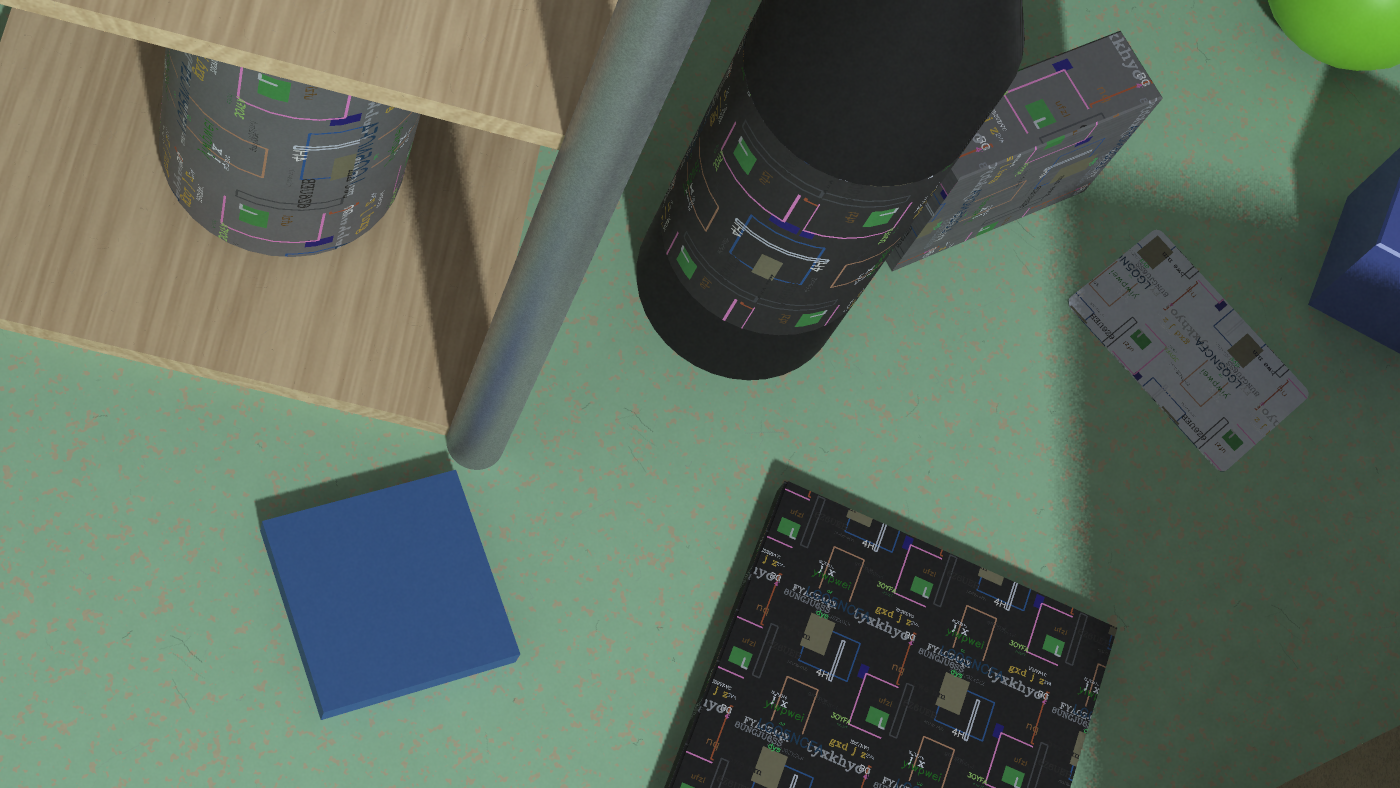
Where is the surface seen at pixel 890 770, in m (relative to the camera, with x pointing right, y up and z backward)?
(0.063, -0.125, -0.782)

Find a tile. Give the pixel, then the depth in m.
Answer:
[388, 593], 0.766 m

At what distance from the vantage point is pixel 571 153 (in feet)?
1.992

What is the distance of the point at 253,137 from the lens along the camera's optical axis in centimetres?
72.6

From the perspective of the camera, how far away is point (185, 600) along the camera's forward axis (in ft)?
2.490

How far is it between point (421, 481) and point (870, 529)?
0.510 feet

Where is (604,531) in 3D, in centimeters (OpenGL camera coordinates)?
(-3.2, -4.7, -80.3)

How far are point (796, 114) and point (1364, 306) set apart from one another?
308mm

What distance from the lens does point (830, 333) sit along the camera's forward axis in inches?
32.70

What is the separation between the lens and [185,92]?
733mm

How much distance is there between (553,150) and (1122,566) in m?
0.254

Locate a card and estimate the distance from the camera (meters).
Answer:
(1188,349), 0.887 meters

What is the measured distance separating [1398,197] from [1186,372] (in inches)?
3.94

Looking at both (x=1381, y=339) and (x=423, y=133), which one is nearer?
(x=423, y=133)

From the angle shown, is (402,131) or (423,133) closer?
(402,131)

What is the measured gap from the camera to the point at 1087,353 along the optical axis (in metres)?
0.876

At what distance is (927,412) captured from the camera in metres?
0.851

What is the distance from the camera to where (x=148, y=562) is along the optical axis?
0.761 meters

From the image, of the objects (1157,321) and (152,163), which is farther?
(1157,321)
